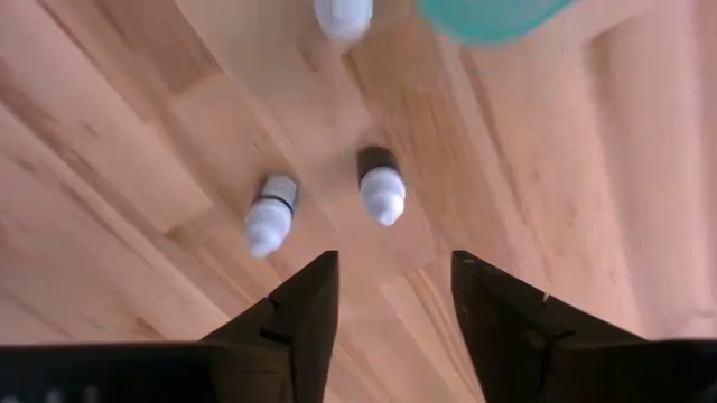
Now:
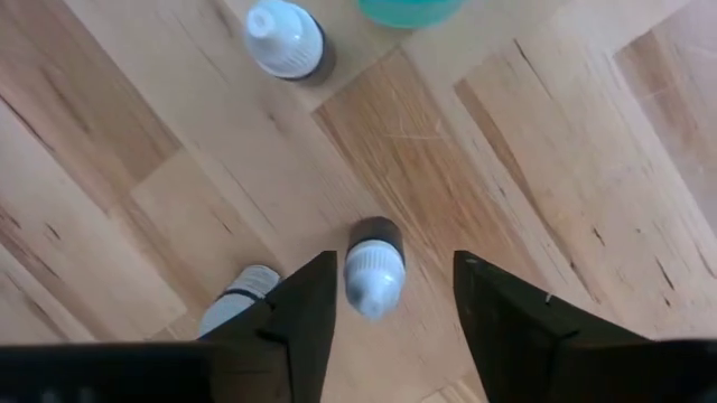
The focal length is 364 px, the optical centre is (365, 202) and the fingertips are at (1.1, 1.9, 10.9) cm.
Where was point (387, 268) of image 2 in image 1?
[396, 191]
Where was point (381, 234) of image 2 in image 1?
[387, 162]
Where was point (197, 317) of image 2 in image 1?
[227, 214]
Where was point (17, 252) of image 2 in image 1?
[53, 144]
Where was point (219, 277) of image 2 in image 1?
[245, 183]
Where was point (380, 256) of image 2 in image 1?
[392, 183]
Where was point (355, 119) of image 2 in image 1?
[376, 65]
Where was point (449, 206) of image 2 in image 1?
[437, 143]
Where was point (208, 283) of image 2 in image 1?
[237, 187]
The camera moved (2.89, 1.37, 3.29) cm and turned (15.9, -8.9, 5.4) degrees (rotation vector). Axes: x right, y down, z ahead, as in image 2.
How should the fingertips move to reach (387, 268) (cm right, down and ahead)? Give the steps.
Same point in image 1: (396, 191)
Lens distortion: small
Corrected for the turn = (396, 191) rotated by (-15.9, 8.9, -5.4) degrees = (460, 289)
Parallax in x = 460 - 387 = 73 px
Pixels from centre = 460 - 365 = 95 px
Depth = (focal length · move right - pixels from centre · move ahead) / parallax = (364 · 2.89 - 95 · 3.29) / 73 = (1051.96 - 312.55) / 73 = 739.41 / 73 = 10.1 cm
Right of the camera = (x - centre x) · depth / focal length = (387 - 365) · 10.1 / 364 = 0.6 cm
Down from the camera = (y - centre y) · depth / focal length = (268 - 202) · 10.1 / 364 = 1.8 cm
From the fingertips = (right, down, depth) - fingertips = (0.6, 1.8, 10.1) - (1.1, 1.9, 10.9) = (-0.5, -0.1, -0.8) cm
Would closing now pinch that exact spot? yes
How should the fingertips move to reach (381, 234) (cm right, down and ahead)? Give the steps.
Same point in image 1: (387, 162)
Lens distortion: small
Corrected for the turn = (387, 162) rotated by (-15.9, 8.9, -5.4) degrees = (446, 259)
Parallax in x = 446 - 381 = 65 px
Pixels from centre = 446 - 365 = 81 px
Depth = (focal length · move right - pixels from centre · move ahead) / parallax = (364 · 2.89 - 81 · 3.29) / 65 = (1051.96 - 266.49) / 65 = 785.47 / 65 = 12.1 cm
Right of the camera = (x - centre x) · depth / focal length = (381 - 365) · 12.1 / 364 = 0.5 cm
Down from the camera = (y - centre y) · depth / focal length = (234 - 202) · 12.1 / 364 = 1.1 cm
From the fingertips = (right, down, depth) - fingertips = (0.5, 1.1, 12.1) - (1.1, 1.9, 10.9) = (-0.6, -0.8, 1.2) cm
Would closing now pinch that exact spot? maybe
